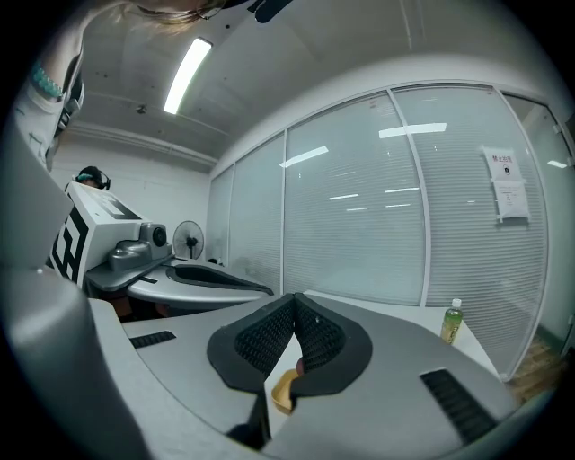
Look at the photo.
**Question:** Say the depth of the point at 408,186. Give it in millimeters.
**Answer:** 667 millimeters

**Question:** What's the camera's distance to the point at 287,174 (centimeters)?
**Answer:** 126.5 centimeters

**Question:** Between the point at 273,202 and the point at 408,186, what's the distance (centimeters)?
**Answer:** 113.0 centimeters

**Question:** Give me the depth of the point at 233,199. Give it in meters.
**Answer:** 1.883 meters

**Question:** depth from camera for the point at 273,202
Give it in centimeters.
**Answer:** 134.7 centimeters

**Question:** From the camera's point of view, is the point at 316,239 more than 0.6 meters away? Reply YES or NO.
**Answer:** YES

